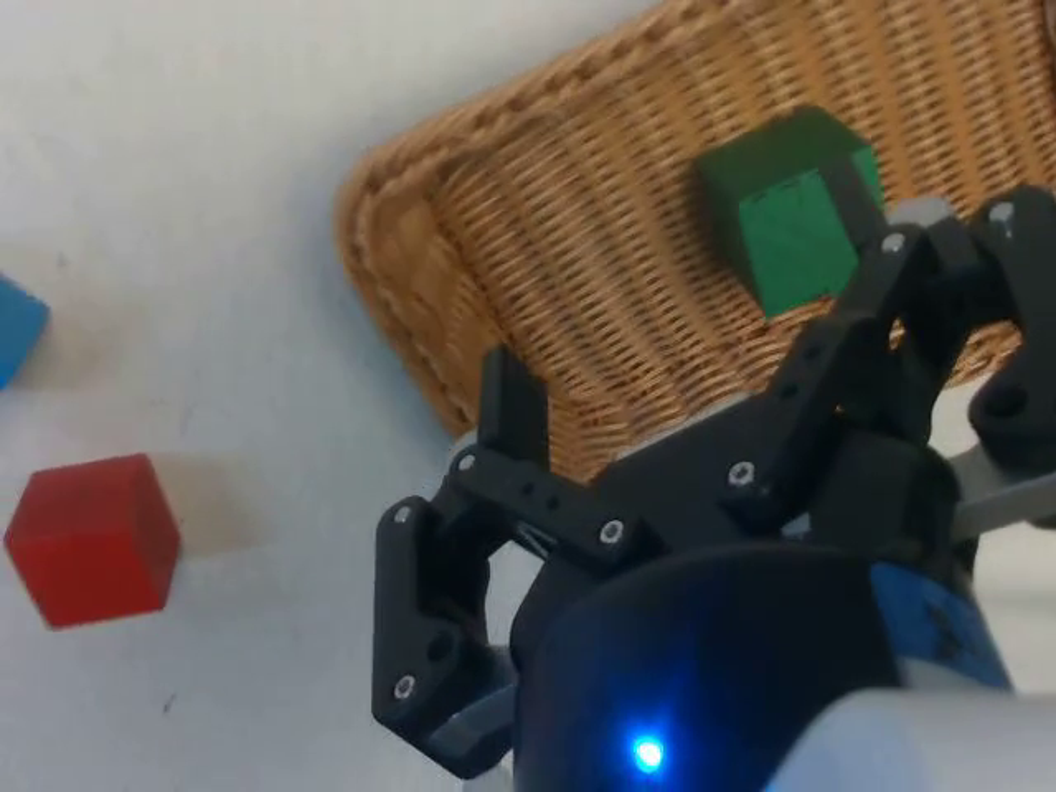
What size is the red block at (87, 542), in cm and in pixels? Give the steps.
Physical span ≈ 6.8 cm
Edge pixels: (12, 556), (175, 526)
Apparent span = √((175 - 12)² + (556 - 526)²) = 166 px
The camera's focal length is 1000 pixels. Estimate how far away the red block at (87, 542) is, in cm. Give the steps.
Depth = focal length × physical span / apparent span = 1000 × 6.8 / 166 = 41.0 cm
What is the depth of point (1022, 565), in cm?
54.6
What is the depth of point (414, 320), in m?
0.352
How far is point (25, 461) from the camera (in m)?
0.433
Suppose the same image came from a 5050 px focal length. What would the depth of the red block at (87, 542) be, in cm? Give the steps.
Depth = focal length × physical span / apparent span = 5050 × 6.8 / 166 = 206.9 cm
